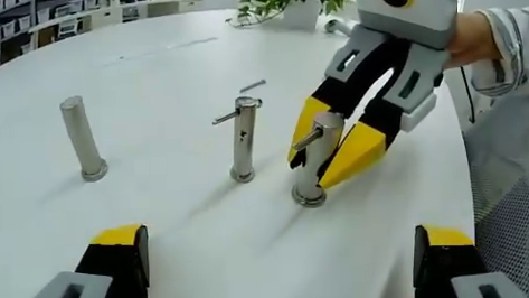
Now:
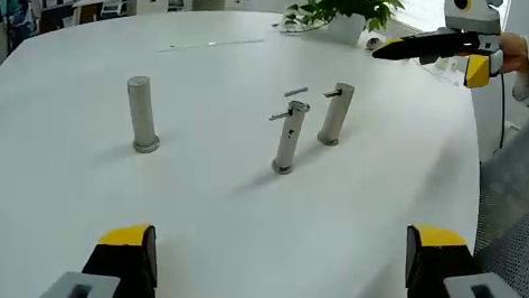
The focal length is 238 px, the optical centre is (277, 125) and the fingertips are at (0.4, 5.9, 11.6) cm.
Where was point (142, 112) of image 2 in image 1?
[82, 135]
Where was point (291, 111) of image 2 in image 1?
[239, 109]
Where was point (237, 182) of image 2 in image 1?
[192, 200]
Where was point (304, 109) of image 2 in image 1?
[255, 104]
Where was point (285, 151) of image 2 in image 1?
[241, 157]
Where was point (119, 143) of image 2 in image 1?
[66, 175]
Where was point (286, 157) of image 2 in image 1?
[244, 163]
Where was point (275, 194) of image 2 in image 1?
[237, 209]
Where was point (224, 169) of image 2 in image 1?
[177, 188]
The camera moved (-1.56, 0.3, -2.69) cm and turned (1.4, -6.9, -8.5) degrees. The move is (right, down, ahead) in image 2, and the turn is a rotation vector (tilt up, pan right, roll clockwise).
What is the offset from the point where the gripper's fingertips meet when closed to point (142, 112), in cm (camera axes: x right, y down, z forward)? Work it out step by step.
Match in image 1: (82, 135)
Lens distortion: too large to triangulate
Estimated depth ≈ 17.3 cm
Right of the camera ≈ -11.0 cm
Down from the camera ≈ -1.1 cm
From the fingertips = (right, down, depth) − fingertips = (-11.0, -1.1, 17.3) − (0.4, 5.9, 11.6) = (-11.4, -7.0, 5.7) cm
Between the fingers? no
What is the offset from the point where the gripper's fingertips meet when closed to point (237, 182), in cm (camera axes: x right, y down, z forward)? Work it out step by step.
Match in image 1: (192, 200)
Lens distortion: too large to triangulate
Estimated depth ≈ 18.5 cm
Right of the camera = (x − centre x) × depth ÷ focal length = (237 − 277) × 18.5 ÷ 238 = -3.1 cm
Down from the camera = (y − centre y) × depth ÷ focal length = (182 − 125) × 18.5 ÷ 238 = 4.4 cm
From the fingertips = (right, down, depth) − fingertips = (-3.1, 4.4, 18.5) − (0.4, 5.9, 11.6) = (-3.5, -1.5, 6.9) cm
Between the fingers? no
